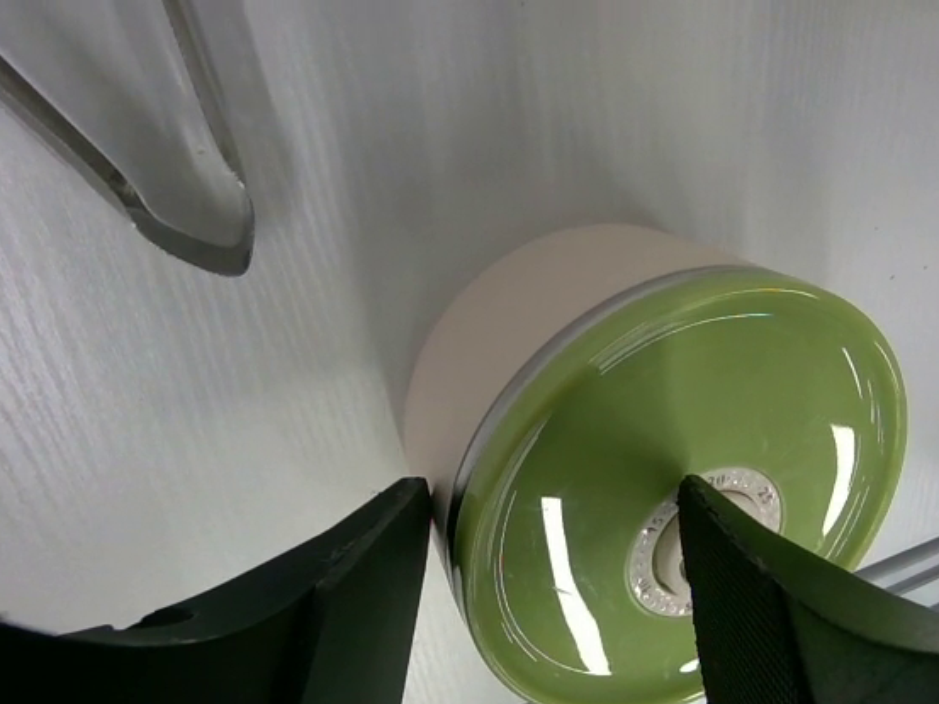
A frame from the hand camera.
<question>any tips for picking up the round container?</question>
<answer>Grip it by the sides of its body rather than the glossy lid, and keep it level in case there's something inside.</answer>
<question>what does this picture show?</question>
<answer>A black gripper at a round, green-lidded container on a pale surface, with a metal utensil in the top left corner.</answer>
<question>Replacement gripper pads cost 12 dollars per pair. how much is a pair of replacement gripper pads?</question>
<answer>A pair costs 12 dollars.</answer>
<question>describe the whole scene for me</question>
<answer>A round container with a glossy green lid and a pale pinkish body sits on a light, wood-grained surface, with the black gripper fingers around its near side. The lid has a small pale dial with numbers on it. Part of a metal utensil, which looks like tongs, is at the top left, and some thin grey bars show at the right edge.</answer>
<question>With 2 inches more along my pointing direction, would I still be short of the lunch box at (486, 331)? Answer yes or no.</question>
<answer>No</answer>
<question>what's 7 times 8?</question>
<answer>7 times 8 is 56.</answer>
